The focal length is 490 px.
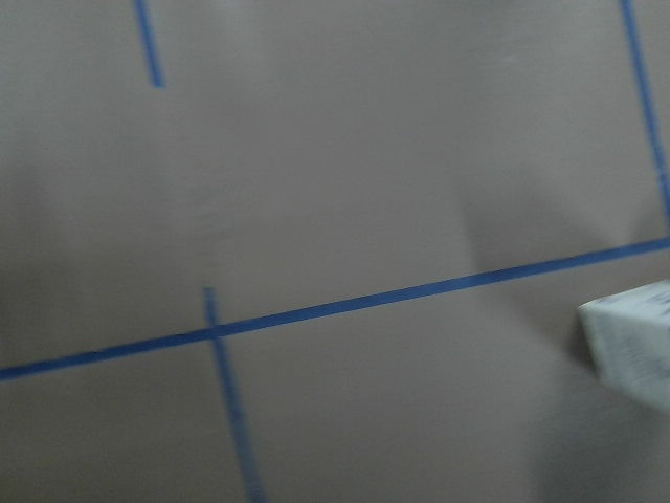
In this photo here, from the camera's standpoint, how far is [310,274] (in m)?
0.41

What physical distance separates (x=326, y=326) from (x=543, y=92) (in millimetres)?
266

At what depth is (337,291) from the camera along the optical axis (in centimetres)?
40.6

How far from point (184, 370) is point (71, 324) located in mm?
100

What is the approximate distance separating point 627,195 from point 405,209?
0.616 ft

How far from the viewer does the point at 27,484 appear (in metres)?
0.40

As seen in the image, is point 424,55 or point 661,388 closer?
point 661,388

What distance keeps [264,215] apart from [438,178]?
14.7 cm

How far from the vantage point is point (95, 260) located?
1.314 ft

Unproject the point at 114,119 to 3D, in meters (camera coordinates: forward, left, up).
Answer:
(0.398, 0.180, 0.110)

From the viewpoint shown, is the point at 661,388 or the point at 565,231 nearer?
the point at 661,388

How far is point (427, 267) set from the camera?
0.41 meters

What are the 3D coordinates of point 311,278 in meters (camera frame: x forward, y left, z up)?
(0.405, 0.020, -0.020)

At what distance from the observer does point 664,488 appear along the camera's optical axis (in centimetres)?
41.4

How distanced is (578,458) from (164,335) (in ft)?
1.19

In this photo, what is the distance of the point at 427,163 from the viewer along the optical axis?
40.4 centimetres

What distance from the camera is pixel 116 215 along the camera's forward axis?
40.0 centimetres

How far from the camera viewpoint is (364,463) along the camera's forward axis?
409mm

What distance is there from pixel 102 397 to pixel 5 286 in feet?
0.40

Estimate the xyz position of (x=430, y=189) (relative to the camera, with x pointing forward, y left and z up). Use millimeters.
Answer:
(405, -79, 54)
